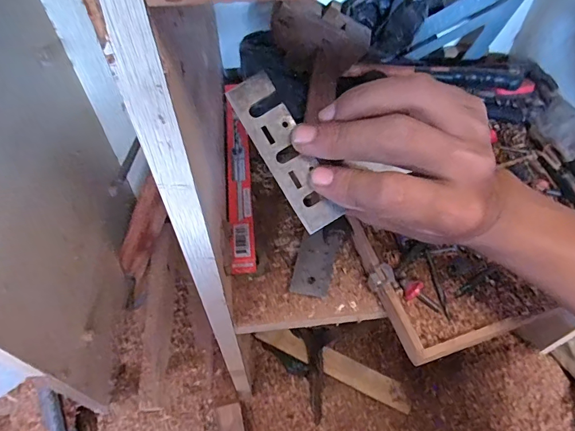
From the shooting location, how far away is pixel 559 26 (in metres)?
0.504

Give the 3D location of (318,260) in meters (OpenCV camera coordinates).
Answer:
(0.030, 0.044, 0.394)

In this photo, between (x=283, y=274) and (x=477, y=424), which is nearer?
(x=283, y=274)

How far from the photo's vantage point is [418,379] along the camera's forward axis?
0.616 meters

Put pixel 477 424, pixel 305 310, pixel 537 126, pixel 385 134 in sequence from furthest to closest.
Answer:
pixel 477 424 → pixel 537 126 → pixel 305 310 → pixel 385 134

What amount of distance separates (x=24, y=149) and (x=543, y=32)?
0.635 metres

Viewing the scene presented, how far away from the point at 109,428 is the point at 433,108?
598 mm

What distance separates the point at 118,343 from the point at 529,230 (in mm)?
588

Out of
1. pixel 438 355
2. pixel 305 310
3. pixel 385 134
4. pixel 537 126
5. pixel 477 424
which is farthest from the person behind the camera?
pixel 477 424

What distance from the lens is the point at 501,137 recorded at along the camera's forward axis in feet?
1.677

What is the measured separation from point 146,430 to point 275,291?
32.8cm

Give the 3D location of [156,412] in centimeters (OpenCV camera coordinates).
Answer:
(-17.6, 26.5, 55.4)

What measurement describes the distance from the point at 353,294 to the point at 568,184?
0.850ft

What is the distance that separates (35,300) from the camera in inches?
16.17

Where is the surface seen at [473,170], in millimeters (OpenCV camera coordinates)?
(84, -20, 181)

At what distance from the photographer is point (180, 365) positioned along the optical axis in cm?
58.8

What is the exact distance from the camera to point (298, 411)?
0.623 meters

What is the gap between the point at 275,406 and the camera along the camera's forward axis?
612 mm

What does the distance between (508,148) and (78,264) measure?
0.552 metres

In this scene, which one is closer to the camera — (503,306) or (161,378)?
(503,306)

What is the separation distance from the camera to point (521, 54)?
1.879 ft

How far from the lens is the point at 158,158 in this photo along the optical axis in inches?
7.39
